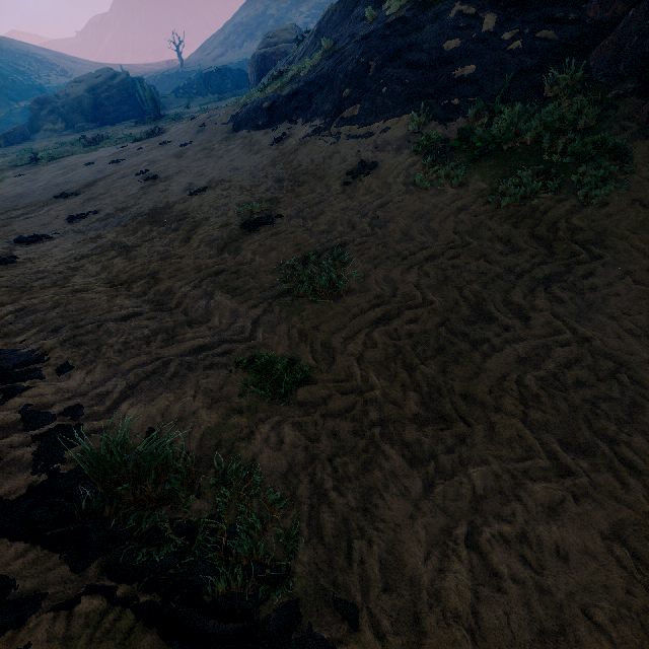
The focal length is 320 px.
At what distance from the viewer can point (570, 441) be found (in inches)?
88.0

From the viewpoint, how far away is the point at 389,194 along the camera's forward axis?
6.00 meters

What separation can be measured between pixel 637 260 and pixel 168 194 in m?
9.99

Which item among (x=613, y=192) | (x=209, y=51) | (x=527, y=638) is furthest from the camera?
(x=209, y=51)

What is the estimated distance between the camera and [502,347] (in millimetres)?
2988

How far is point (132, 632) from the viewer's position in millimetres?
1297

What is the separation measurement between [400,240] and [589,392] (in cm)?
311

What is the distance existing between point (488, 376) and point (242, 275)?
3481mm

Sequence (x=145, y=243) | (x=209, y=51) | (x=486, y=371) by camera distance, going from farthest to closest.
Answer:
(x=209, y=51) → (x=145, y=243) → (x=486, y=371)

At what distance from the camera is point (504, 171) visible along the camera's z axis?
17.4 feet

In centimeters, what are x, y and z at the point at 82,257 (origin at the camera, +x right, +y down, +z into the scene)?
(-459, -128, 616)

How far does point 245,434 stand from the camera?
234 centimetres

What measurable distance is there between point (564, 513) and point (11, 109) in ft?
278

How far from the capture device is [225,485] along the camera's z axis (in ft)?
6.40

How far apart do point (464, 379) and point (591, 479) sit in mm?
1006

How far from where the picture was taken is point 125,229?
7.27 metres

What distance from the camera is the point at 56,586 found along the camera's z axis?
1.44 meters

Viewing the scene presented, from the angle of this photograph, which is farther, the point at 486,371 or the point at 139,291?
the point at 139,291

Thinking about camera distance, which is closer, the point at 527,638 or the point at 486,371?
the point at 527,638

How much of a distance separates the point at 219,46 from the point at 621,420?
4074 inches

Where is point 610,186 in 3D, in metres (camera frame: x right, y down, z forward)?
(3.78, -1.82, 4.28)

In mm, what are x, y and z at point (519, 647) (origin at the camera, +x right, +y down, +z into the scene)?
(831, 1374, 1381)

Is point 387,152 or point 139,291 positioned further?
point 387,152
